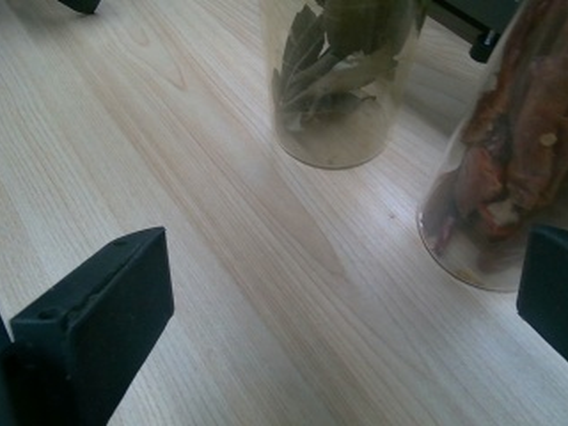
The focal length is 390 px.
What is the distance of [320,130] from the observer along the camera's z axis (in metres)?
0.174

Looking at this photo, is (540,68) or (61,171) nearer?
(540,68)

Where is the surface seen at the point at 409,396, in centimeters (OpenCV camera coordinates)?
(4.7, 6.9, 14.1)

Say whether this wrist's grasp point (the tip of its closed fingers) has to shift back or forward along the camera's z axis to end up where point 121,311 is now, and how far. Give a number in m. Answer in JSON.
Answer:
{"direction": "back", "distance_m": 0.041}

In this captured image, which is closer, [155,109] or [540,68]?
[540,68]

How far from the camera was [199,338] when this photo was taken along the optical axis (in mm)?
156

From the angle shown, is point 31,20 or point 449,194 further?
point 31,20

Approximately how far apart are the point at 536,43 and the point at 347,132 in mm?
89

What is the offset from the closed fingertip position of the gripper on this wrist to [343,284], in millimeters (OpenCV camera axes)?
(10, 22, 52)

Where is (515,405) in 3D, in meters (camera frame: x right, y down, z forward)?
(0.087, 0.072, 0.138)

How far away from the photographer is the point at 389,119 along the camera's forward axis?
0.179 meters

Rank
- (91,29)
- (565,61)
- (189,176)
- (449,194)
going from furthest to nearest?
1. (91,29)
2. (189,176)
3. (449,194)
4. (565,61)

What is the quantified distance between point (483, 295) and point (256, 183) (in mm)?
115

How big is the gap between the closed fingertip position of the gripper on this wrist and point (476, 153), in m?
0.055

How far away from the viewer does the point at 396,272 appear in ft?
0.543

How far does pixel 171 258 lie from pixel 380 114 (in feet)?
0.372

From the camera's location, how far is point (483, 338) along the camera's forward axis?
0.492 ft

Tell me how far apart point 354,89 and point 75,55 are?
0.186 meters

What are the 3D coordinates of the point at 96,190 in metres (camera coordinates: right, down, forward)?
(-0.091, -0.011, 0.193)

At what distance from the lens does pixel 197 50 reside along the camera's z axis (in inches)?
9.54

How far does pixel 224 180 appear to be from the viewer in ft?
0.634

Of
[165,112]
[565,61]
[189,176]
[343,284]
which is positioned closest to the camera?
[565,61]

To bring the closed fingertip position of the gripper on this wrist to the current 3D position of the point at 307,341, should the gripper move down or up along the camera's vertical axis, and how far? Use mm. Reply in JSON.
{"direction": "down", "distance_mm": 43}

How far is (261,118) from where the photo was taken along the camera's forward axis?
21.3 centimetres

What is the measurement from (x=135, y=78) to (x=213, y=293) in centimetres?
14.3

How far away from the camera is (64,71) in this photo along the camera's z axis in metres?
0.236

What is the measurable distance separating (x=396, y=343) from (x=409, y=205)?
0.216 ft
